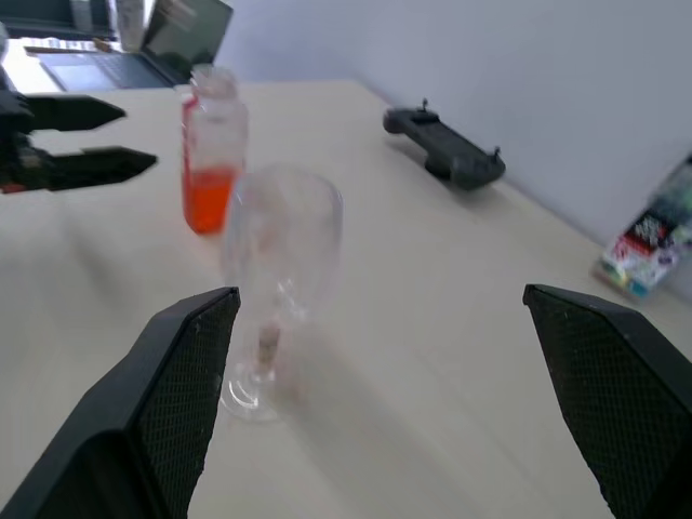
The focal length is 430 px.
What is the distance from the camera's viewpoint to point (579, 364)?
3.20 inches

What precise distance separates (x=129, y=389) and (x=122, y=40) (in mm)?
1394

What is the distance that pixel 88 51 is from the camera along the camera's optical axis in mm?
1115

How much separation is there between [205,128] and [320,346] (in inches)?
8.41

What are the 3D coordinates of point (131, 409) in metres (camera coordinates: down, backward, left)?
(0.021, -0.058, 0.029)

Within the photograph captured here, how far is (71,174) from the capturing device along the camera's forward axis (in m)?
0.29

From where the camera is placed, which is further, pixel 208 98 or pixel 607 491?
pixel 208 98

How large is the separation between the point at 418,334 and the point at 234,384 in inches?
6.88

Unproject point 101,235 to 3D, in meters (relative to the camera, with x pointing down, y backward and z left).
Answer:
(-0.025, -0.408, 0.230)

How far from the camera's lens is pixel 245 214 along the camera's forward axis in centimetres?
21.3

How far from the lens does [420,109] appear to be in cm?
69.0

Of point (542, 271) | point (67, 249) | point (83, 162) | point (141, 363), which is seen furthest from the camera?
point (542, 271)

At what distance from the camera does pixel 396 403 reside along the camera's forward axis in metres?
0.34

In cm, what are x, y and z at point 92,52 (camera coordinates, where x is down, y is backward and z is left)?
(-55.1, -111.4, 65.4)

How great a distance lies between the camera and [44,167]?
0.28 m

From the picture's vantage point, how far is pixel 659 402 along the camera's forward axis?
6.2 cm

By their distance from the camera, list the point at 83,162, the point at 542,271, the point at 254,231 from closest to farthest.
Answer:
the point at 254,231, the point at 83,162, the point at 542,271

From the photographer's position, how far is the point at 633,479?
0.220 feet

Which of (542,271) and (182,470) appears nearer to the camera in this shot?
(182,470)

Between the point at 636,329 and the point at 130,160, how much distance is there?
0.32 m

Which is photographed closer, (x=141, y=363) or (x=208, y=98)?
(x=141, y=363)

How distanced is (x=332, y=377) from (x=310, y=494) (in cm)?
9.1

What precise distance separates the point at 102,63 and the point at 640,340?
4.279ft
